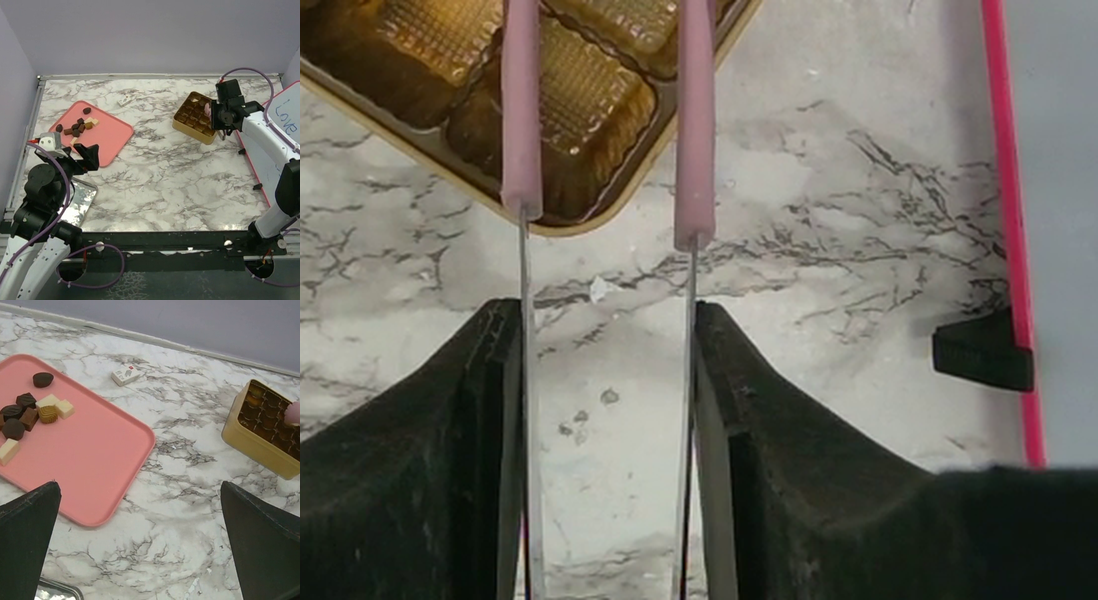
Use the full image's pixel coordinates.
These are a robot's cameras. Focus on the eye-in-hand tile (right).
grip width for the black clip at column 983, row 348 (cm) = 2.8
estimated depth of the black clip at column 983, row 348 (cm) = 25.8
